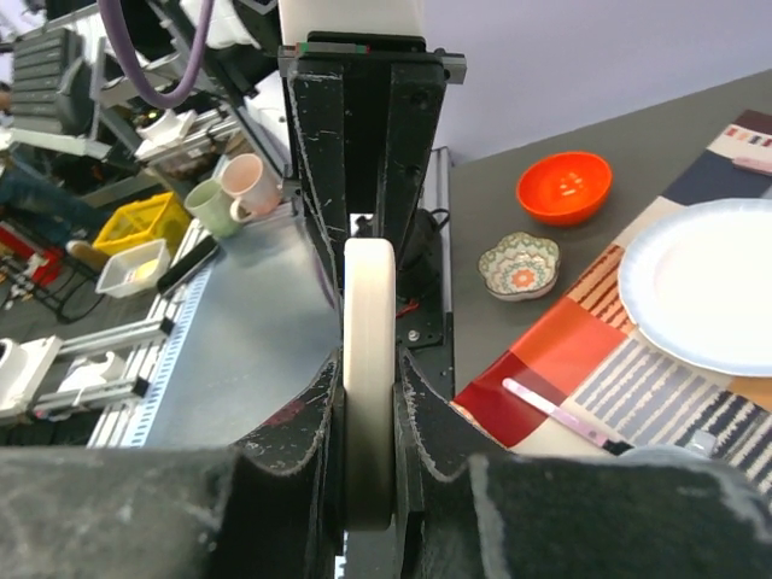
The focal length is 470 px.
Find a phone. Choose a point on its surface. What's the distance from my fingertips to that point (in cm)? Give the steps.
Where the fingertips would meet: pixel (374, 357), depth ≈ 14.9 cm
Phone: pixel (199, 256), depth ≈ 90.5 cm
Forward = object depth - fingertip depth = 90.5 - 14.9 = 75.6 cm
Right of the fingertips ≈ -35.4 cm
Down from the fingertips ≈ -9.2 cm
Straight-line distance = sqrt(forward^2 + right^2 + down^2) = sqrt(75.6^2 + (-35.4)^2 + (-9.2)^2) = 84.0 cm
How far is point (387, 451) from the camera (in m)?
0.110
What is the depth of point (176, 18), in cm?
45.8
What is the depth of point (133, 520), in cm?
3.1
